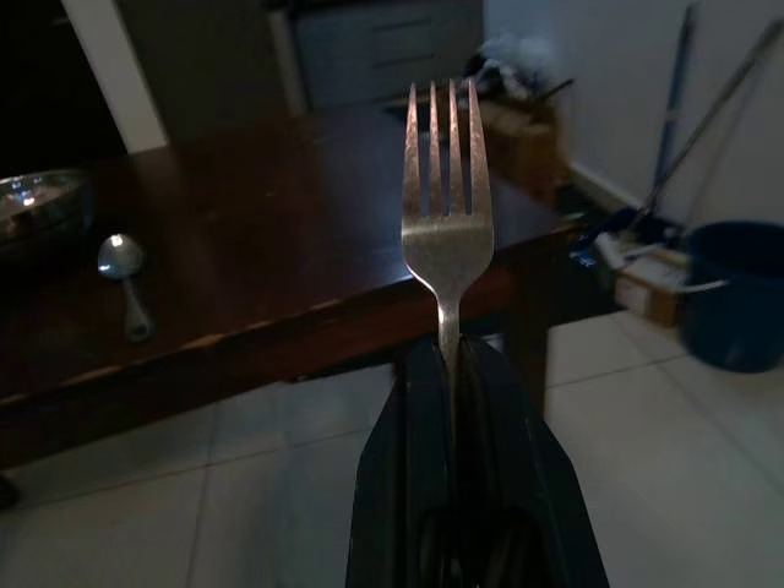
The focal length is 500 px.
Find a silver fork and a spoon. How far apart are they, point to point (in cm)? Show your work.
Silver fork: at (447, 244), depth ~ 12.1 cm
Spoon: at (120, 256), depth ~ 48.5 cm
Gap in the image plane ~ 27.8 cm
Depth gap = 48.5 - 12.1 = 36.4 cm
Distance = sqrt(gap in the image plane**2 + depth gap**2) = sqrt(27.8**2 + 36.4**2) = 45.8 cm
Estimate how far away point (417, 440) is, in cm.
7.4
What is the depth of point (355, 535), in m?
0.069
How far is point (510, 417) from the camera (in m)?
0.079
